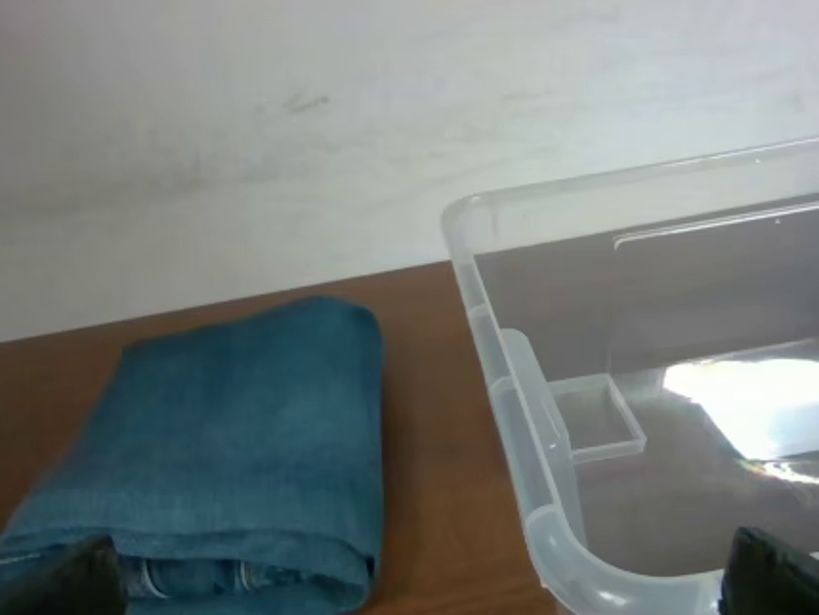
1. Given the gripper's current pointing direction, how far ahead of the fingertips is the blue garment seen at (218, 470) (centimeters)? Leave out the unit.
18.4
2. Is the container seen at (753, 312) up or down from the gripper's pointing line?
down
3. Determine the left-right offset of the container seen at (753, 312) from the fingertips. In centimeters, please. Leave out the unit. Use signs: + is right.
+20.6
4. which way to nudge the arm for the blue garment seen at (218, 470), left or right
left
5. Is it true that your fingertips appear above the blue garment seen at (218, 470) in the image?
no
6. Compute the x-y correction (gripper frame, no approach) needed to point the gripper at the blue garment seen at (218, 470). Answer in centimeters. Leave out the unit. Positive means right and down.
[-10.7, +12.4]
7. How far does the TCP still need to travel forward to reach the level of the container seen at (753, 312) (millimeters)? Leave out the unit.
292
